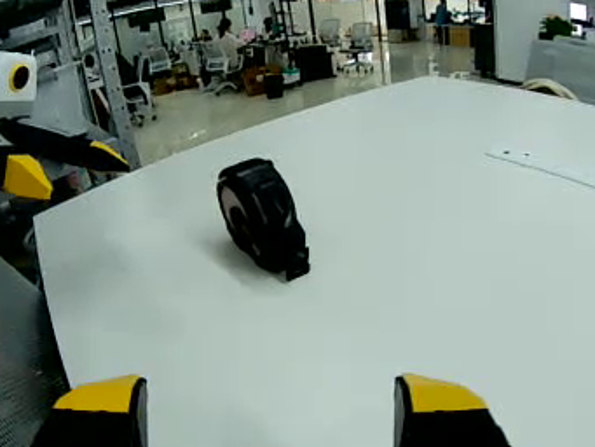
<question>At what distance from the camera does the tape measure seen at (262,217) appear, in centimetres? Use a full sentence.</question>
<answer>The tape measure seen at (262,217) appears at a camera distance of 29.8 cm.</answer>
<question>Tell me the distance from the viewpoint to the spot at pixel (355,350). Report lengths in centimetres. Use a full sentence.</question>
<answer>The camera sees the spot at pixel (355,350) at a depth of 23.8 cm.</answer>
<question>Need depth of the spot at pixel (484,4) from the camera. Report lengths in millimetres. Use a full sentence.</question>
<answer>Seen from the camera, the spot at pixel (484,4) lies at a depth of 4514 mm.</answer>
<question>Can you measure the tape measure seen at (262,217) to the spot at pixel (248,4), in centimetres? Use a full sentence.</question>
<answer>A string stretched from the tape measure seen at (262,217) to the spot at pixel (248,4) would measure 587.1 cm.</answer>
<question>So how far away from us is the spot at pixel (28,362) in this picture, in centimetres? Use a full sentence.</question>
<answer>The spot at pixel (28,362) has a depth from the camera of 22.9 cm.</answer>
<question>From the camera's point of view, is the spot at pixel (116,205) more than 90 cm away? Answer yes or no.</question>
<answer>no</answer>
